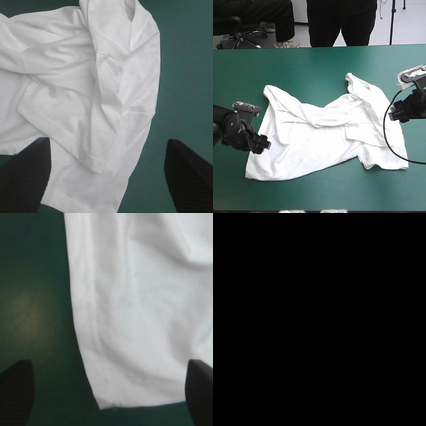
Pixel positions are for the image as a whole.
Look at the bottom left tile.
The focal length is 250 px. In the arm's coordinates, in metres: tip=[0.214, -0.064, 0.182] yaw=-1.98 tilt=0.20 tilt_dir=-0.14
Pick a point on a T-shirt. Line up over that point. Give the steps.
T-shirt: pixel (151, 304)
Spot straight below the gripper: (116, 327)
Offset right in the image ≈ 0.032 m
Offset up in the image ≈ 0.019 m
Image right, in the arm's axes = (cos(yaw), sin(yaw)) = (cos(-1.98), sin(-1.98)) = (-0.398, -0.917)
Image up, in the arm's axes = (-sin(yaw), cos(yaw)) = (0.917, -0.398)
Move = offset right × image right + offset up × image up = 0.032 × (-0.398, -0.917) + 0.019 × (0.917, -0.398) = (0.005, -0.037) m
Target = tip + move = (0.214, -0.064) + (0.005, -0.037) = (0.219, -0.101) m
Length of the move = √(0.005² + (-0.037)²) = 0.037 m
Lined up before the move (within 0.02 m)? 0.037 ≥ 0.02, so no
